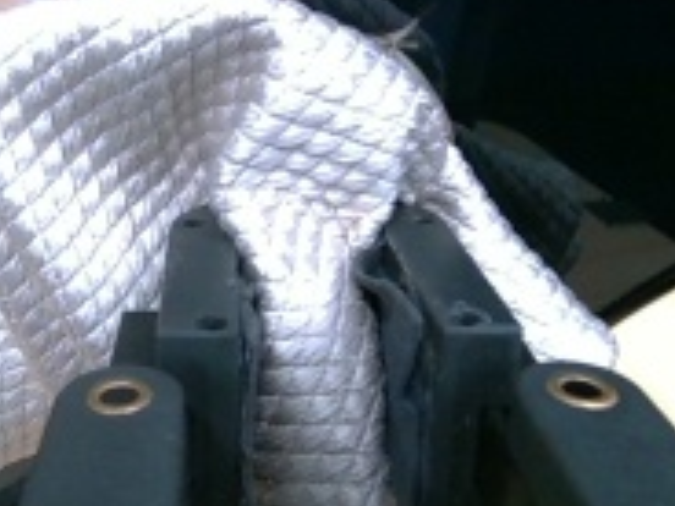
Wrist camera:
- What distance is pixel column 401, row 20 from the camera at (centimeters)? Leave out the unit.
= 9.1
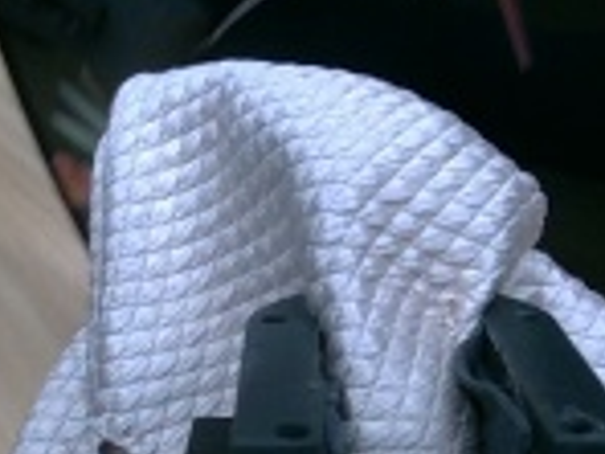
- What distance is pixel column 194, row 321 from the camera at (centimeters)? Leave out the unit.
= 11.7
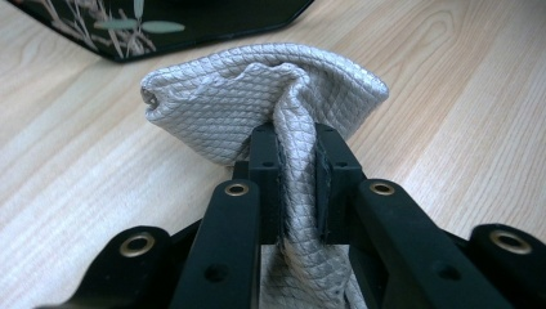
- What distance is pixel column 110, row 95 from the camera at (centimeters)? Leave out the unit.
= 14.7
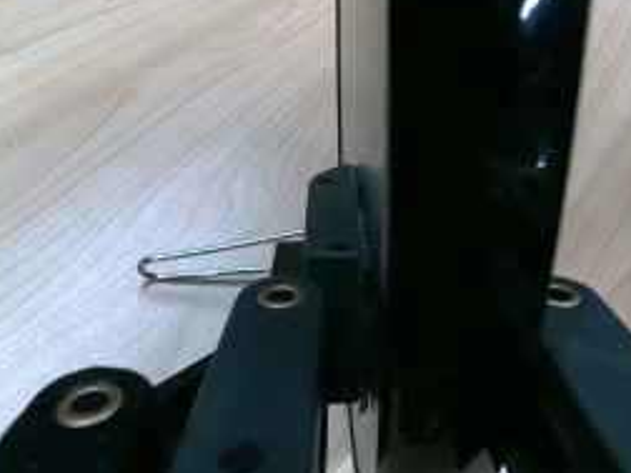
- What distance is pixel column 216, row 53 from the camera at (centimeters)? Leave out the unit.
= 28.1
